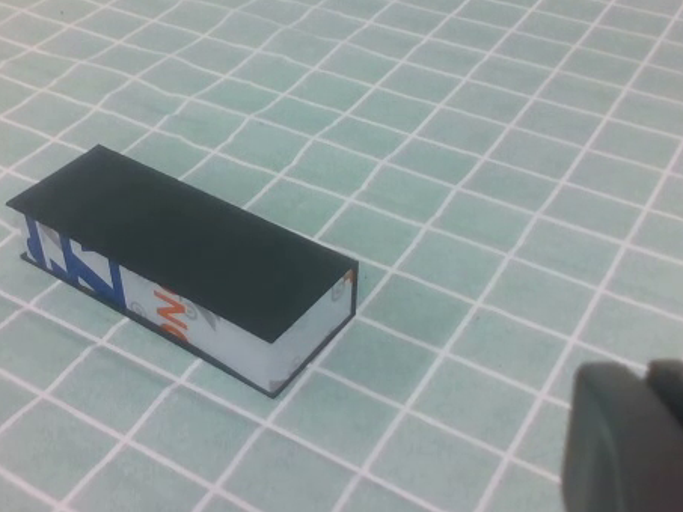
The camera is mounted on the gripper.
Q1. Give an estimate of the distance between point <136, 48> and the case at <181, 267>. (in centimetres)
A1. roughly 29.7 cm

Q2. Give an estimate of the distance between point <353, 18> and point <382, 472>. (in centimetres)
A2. roughly 42.6 cm

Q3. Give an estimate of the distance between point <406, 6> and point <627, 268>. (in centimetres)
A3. roughly 32.8 cm

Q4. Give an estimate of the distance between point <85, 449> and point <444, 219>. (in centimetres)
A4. roughly 23.9 cm

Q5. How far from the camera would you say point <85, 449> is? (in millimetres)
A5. roughly 392 mm

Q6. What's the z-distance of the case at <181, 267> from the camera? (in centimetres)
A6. roughly 42.9 cm

